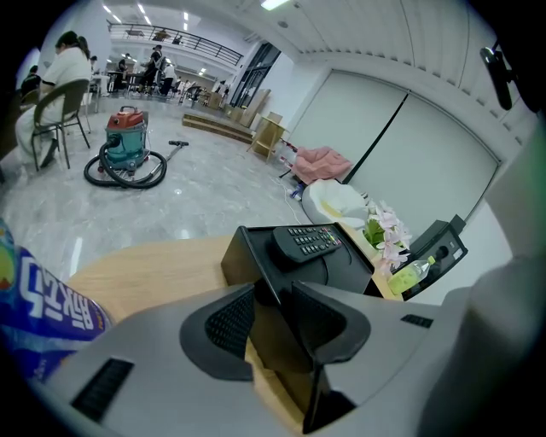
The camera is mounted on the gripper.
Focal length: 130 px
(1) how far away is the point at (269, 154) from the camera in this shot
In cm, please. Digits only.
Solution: 219.2
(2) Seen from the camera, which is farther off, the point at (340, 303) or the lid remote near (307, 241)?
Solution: lid remote near (307, 241)
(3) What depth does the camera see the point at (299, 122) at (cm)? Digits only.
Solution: 246.6
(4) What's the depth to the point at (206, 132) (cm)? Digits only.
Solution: 215.8
